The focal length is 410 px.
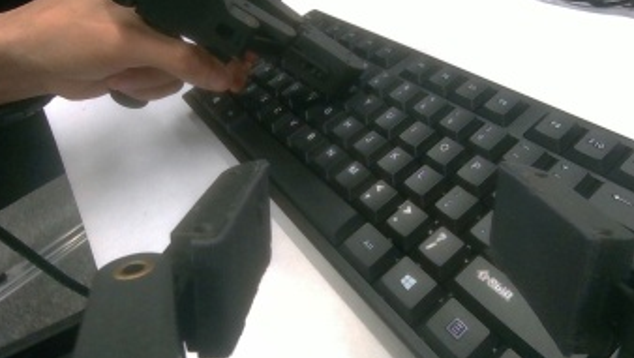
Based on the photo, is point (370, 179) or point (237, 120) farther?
point (237, 120)

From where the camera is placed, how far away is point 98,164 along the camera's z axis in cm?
30.6

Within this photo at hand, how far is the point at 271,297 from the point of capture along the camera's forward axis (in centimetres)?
19.1

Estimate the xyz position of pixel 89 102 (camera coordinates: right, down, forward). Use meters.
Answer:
(-0.202, -0.069, 0.372)

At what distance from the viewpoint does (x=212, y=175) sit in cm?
26.0

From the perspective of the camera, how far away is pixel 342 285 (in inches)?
7.22

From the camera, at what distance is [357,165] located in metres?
0.199

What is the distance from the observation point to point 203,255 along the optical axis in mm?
69

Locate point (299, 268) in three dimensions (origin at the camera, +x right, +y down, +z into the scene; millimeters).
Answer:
(-8, 42, 196)

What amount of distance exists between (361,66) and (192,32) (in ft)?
0.297

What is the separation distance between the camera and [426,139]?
19.6 cm

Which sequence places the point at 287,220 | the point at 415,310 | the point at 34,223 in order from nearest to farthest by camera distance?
the point at 415,310, the point at 287,220, the point at 34,223

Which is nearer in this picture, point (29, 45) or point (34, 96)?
point (29, 45)

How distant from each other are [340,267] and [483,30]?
20.6 cm

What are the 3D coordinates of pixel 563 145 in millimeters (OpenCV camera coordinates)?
(108, -15, 170)

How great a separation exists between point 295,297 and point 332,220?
0.127 feet

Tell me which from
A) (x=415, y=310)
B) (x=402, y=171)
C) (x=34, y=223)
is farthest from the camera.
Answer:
(x=34, y=223)

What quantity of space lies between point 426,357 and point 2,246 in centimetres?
154.9

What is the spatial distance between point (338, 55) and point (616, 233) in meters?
0.182

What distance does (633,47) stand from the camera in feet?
0.733

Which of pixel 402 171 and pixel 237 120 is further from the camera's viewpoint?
pixel 237 120

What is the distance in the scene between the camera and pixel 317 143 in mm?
219

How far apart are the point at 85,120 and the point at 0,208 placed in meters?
1.228
